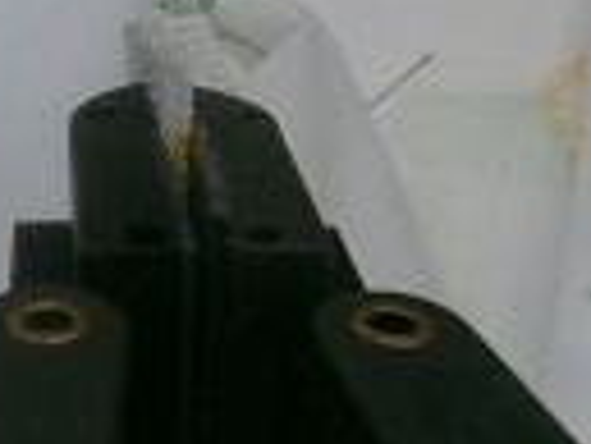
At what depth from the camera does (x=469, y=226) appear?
0.884 feet

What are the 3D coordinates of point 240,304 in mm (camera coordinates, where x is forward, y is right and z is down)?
(86, -5, 7)

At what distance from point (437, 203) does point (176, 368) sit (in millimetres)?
190

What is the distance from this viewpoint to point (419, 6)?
0.327 m

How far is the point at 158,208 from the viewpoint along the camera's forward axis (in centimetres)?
9.2

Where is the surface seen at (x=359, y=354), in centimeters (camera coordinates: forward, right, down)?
(7.7, 0.4, 1.0)

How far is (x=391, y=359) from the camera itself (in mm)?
77

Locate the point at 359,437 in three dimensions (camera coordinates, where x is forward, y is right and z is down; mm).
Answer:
(71, 4, 15)

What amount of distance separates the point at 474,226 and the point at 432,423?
203 mm

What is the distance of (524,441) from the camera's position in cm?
7.0

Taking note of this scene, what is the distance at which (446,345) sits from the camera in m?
0.079

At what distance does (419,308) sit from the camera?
8.4 centimetres

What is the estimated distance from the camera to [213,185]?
0.095 meters

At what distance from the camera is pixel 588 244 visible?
0.896 feet
